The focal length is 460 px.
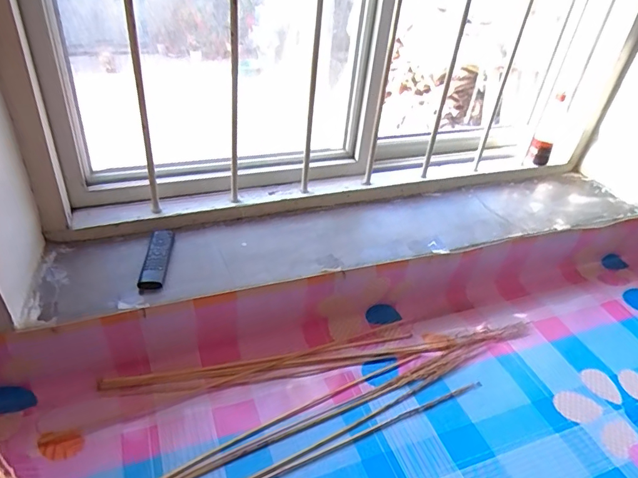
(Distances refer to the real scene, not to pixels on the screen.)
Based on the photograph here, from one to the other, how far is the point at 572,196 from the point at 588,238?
0.485ft

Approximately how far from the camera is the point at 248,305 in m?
0.866

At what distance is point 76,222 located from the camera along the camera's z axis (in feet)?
3.040

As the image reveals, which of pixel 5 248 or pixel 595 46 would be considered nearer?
pixel 5 248

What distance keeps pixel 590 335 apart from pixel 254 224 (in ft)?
2.527

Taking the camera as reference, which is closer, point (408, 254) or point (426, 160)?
point (408, 254)

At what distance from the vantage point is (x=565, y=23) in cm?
106.3

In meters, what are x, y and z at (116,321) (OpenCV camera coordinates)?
(-0.342, 0.140, 0.780)

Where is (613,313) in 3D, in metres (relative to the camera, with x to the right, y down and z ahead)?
(0.675, 0.170, 1.059)

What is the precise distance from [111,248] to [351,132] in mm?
575

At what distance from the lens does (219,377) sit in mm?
857

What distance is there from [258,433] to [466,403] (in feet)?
1.260

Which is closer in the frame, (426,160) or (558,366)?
(558,366)

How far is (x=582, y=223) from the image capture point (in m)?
1.106

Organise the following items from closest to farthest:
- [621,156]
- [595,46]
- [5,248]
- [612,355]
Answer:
[5,248], [612,355], [595,46], [621,156]

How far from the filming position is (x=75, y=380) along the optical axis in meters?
0.855

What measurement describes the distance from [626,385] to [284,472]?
2.252 feet

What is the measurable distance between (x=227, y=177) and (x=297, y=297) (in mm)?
333

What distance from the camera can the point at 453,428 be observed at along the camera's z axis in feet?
2.670

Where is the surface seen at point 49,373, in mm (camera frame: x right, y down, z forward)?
(-487, 244, 835)

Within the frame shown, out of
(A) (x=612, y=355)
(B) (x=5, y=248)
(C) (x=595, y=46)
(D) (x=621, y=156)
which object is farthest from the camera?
(D) (x=621, y=156)

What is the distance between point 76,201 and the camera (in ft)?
3.292

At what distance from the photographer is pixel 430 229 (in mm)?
1019
